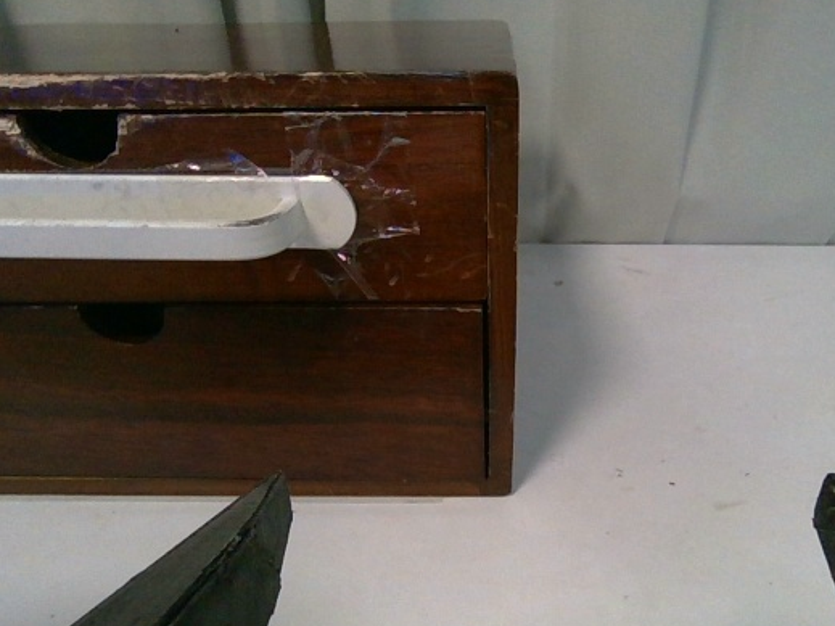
Right now, the handle seen at x=57, y=210 is 9.8 inches from the gripper tips.
Right now, the drawer seen at x=98, y=398 is 11.4 inches from the gripper tips.
